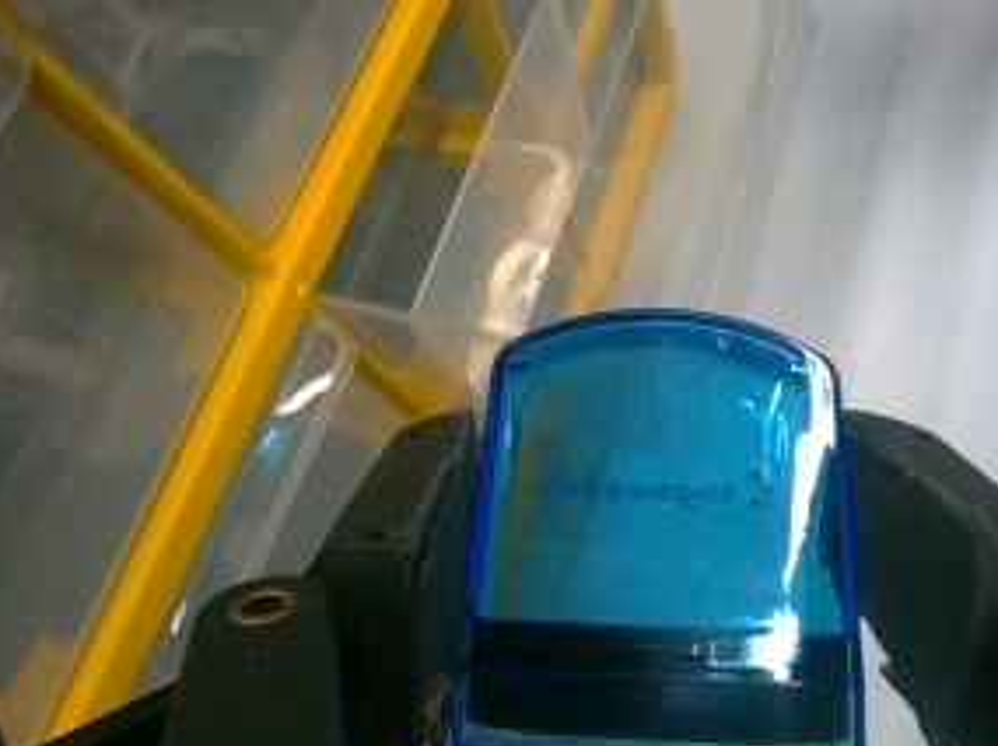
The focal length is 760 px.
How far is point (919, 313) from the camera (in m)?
0.37
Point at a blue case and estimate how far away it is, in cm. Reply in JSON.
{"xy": [656, 509], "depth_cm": 8.7}
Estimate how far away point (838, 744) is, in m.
0.08
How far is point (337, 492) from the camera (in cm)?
22.6
